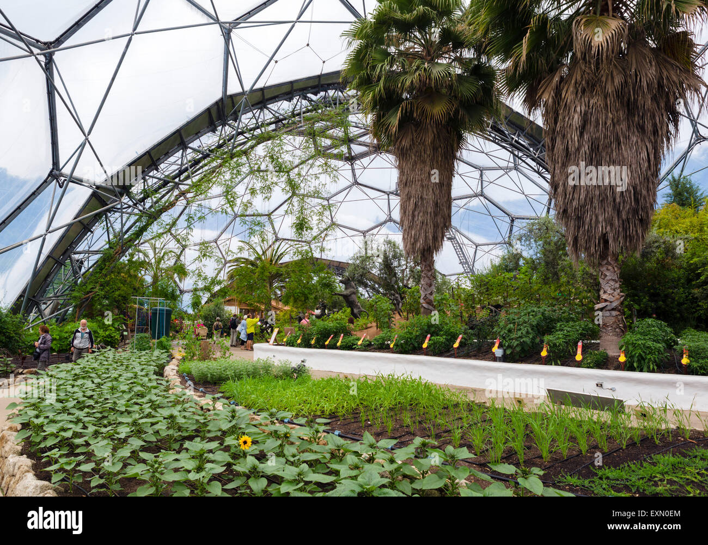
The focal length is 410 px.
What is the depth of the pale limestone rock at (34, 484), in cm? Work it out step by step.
Endpoints: (6, 494), (57, 494)
Physical size ~ 33.2 cm
Apparent size = 57 - 6 = 51 px
Depth = focal length * physical size / apparent size = 410 * 33.2 / 51 = 266.9 cm
